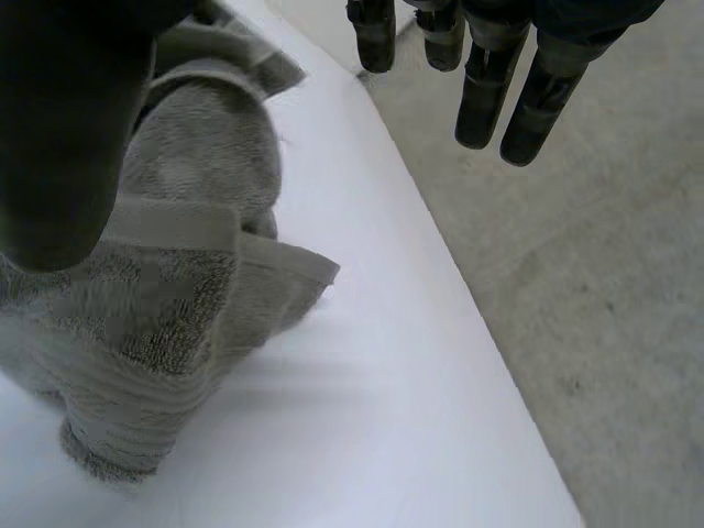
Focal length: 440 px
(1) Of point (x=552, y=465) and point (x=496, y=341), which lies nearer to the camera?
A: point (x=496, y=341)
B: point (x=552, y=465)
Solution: B
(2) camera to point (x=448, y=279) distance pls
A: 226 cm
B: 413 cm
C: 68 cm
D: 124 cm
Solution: C
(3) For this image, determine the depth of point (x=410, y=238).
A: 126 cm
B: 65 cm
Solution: B
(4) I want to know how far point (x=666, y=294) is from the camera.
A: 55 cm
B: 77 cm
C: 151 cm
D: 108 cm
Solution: A
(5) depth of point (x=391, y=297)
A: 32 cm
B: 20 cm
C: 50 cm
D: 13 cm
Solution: C
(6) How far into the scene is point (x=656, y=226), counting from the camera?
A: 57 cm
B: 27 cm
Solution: A
